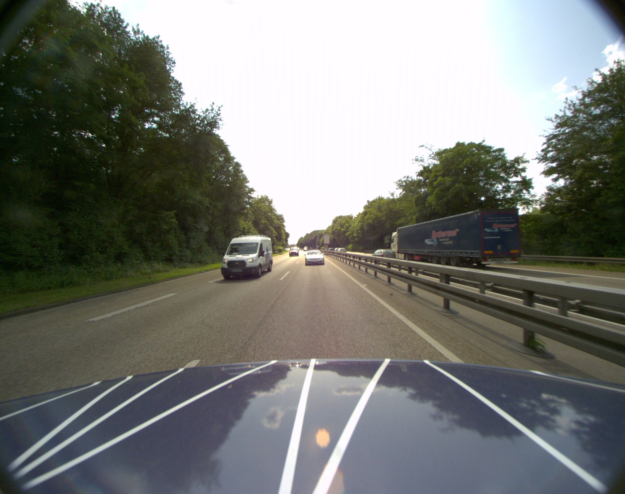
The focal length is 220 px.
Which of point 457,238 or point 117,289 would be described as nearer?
point 117,289

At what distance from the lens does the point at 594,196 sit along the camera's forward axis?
1358cm

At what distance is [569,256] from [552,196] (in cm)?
461

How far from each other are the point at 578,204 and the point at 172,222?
96.8 feet

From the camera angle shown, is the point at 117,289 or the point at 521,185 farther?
the point at 521,185

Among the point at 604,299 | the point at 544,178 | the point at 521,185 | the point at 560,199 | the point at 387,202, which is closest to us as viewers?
the point at 604,299

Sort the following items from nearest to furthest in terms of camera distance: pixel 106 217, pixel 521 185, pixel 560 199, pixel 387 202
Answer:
1. pixel 106 217
2. pixel 560 199
3. pixel 521 185
4. pixel 387 202

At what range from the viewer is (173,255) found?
18.9 meters

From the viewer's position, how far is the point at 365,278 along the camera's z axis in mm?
11472

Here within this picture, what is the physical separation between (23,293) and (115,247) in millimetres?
5830

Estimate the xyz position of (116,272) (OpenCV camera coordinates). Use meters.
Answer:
(-11.08, 1.27, 12.32)

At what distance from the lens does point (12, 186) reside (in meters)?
9.42

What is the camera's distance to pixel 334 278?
11.6m

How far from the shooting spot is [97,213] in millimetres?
14086

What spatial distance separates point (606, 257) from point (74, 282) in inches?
1204

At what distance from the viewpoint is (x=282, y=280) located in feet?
38.2

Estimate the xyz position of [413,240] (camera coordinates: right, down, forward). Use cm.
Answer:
(1073, -94, 2360)

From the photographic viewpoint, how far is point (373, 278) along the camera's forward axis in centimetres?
1135

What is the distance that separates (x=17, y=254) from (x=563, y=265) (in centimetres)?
2990

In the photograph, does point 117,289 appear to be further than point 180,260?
No

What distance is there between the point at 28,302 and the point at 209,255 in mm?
17845

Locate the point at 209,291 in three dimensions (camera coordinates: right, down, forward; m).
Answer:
(-4.48, 1.79, 9.44)

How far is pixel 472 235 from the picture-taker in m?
15.1
